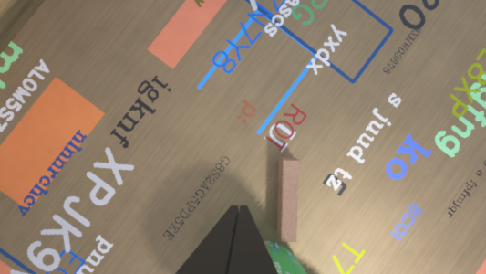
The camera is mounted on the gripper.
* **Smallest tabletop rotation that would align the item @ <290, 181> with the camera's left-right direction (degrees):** 88
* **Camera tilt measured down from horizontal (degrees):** 89
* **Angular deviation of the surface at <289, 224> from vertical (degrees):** 90
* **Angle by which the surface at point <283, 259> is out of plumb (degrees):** 2
